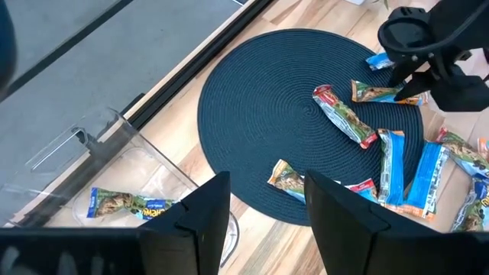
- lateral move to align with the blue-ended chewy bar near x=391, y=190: Right: 8 inches
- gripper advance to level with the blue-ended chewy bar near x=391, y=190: 9 inches
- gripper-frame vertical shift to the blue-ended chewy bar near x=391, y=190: Down: 5 inches
